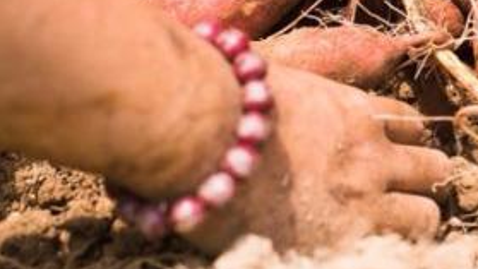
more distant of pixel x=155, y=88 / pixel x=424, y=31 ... pixel x=424, y=31
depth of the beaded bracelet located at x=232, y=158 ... 37.4 inches
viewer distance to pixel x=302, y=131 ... 38.8 inches
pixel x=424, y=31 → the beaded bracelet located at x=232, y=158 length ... 7.2 inches
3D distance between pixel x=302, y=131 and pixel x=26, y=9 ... 6.5 inches
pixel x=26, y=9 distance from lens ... 35.0 inches
